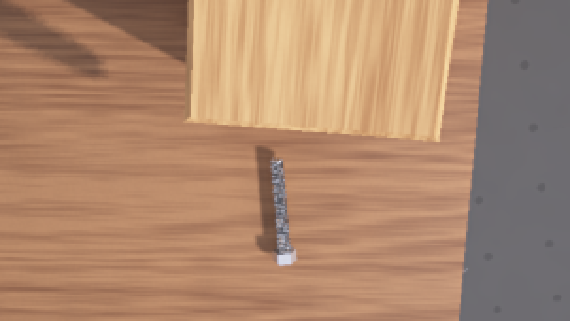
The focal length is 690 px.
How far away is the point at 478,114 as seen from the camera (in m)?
0.200

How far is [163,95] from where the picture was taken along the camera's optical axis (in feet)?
0.654

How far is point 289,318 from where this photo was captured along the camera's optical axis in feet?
0.719

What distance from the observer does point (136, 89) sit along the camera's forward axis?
0.653ft

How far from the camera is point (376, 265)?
0.213m

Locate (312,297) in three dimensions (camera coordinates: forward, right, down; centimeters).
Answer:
(21.7, 0.9, 4.3)

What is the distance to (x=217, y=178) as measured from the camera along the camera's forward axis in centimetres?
20.6

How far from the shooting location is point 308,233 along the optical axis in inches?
8.30

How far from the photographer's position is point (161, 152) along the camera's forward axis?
20.4 cm

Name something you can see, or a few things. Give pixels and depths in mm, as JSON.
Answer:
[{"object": "bolt", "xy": [282, 221], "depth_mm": 205}]
